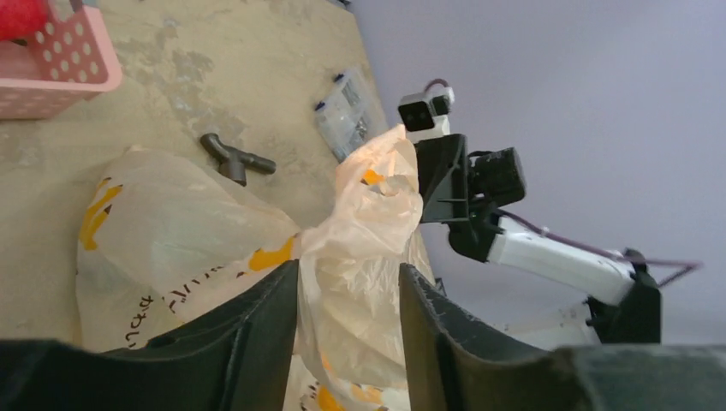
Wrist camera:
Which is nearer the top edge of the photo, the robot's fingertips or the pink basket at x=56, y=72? the pink basket at x=56, y=72
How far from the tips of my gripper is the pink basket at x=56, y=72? 0.309 m
